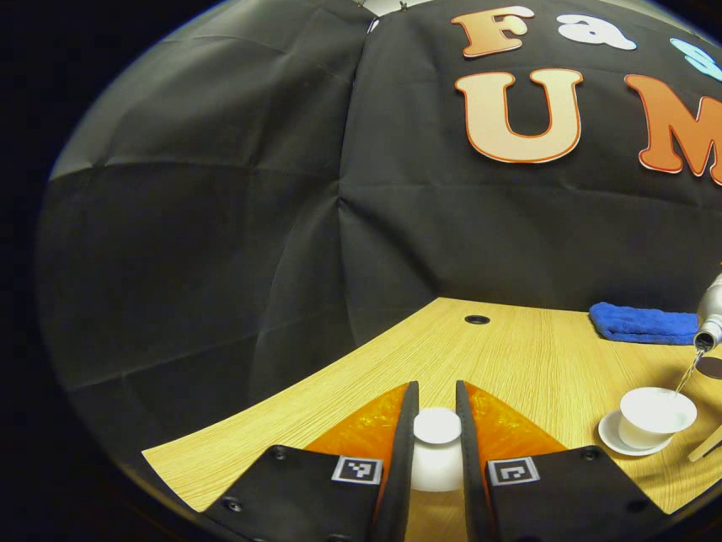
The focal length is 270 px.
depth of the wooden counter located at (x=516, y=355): 35.9 cm
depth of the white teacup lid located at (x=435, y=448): 8.4 cm
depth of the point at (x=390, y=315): 76.0 cm
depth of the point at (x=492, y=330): 48.0 cm
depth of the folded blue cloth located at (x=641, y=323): 30.1 cm
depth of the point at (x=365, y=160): 68.8 cm
